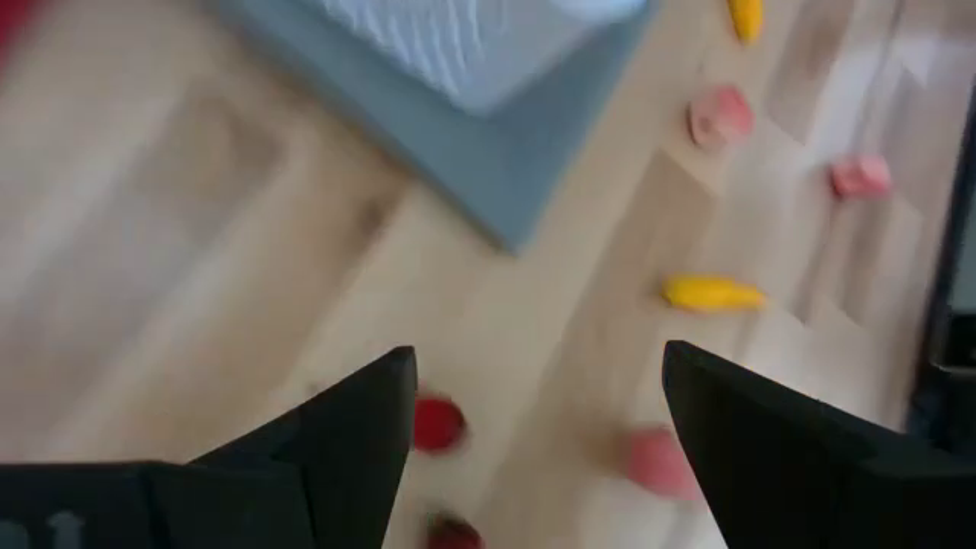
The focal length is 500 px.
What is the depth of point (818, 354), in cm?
28.7
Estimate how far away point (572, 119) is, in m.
0.231
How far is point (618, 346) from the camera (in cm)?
22.9
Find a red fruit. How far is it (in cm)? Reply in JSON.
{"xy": [438, 421], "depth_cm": 17.6}
